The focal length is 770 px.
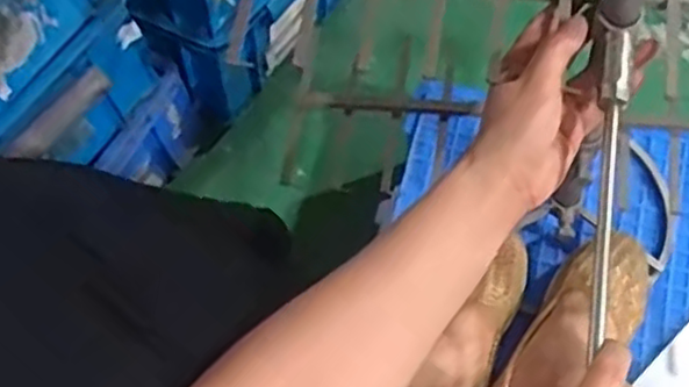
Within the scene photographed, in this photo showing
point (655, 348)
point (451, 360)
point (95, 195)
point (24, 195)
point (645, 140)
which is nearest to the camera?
point (24, 195)

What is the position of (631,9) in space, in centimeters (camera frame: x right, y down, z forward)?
(17.8, -11.4, 46.8)

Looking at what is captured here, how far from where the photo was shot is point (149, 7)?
0.930 meters

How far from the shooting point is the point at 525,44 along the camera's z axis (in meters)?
0.503

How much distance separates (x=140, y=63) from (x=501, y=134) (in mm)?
541

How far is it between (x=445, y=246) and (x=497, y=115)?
3.50 inches

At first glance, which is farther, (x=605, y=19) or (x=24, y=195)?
(x=605, y=19)

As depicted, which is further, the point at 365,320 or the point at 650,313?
the point at 650,313

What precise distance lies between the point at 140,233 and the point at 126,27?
0.418 meters

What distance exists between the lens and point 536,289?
743 millimetres

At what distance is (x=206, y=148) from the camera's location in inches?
41.95

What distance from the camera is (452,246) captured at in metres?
0.441

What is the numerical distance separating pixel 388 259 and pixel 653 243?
44.2 centimetres

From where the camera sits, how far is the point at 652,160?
78.2cm

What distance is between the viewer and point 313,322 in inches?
15.83

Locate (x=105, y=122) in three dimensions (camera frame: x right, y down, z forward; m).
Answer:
(-0.256, -0.075, 0.877)

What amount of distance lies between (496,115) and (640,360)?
0.370 metres

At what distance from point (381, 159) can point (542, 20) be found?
498mm

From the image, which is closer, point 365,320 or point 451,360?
point 365,320

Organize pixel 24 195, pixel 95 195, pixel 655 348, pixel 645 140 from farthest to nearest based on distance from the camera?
pixel 645 140, pixel 655 348, pixel 95 195, pixel 24 195

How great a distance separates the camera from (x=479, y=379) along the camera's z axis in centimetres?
63.9

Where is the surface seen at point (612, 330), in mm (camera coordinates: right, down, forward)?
(244, 124, 670)

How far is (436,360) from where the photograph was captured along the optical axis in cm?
59.8
